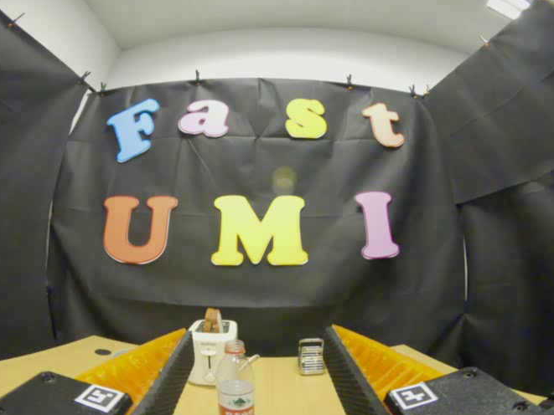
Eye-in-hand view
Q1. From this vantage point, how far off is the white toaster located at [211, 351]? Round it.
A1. 0.53 metres

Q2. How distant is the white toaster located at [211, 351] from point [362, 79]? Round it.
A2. 1.65 metres

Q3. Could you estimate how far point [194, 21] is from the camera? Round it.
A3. 1.93 metres

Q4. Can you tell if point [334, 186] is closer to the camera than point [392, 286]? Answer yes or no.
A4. no

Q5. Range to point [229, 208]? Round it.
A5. 1.03 metres

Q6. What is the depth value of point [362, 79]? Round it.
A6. 1.40 metres

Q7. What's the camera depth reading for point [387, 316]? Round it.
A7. 0.89 metres

